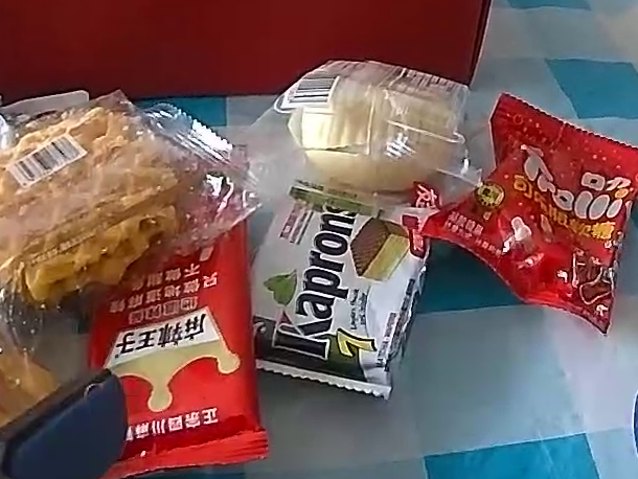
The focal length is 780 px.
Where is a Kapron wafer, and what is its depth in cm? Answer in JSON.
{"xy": [343, 298], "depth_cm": 25.9}
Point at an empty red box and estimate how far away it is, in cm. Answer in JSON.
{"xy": [186, 16], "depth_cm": 32.9}
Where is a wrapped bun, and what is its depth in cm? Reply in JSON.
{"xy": [374, 131], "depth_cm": 28.0}
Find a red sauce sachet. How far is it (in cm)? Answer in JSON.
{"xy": [176, 350], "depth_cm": 23.4}
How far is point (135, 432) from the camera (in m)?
0.21
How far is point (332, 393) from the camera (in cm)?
25.1
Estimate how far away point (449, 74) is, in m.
0.38
